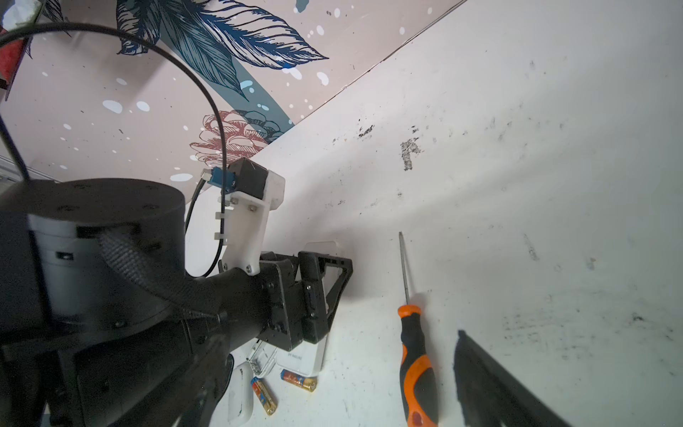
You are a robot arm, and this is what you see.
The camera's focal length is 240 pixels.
<question>Between the spot at pixel <402, 244> and the spot at pixel <482, 65>, which is nearer the lens?</question>
<answer>The spot at pixel <402, 244></answer>
<question>What distance separates the spot at pixel <262, 285> from the camera?</question>
<answer>~195 mm</answer>
<question>From where the camera sits, does the spot at pixel <250, 318> lie nearer than the spot at pixel <184, 30>? True or false?</question>
<answer>True</answer>
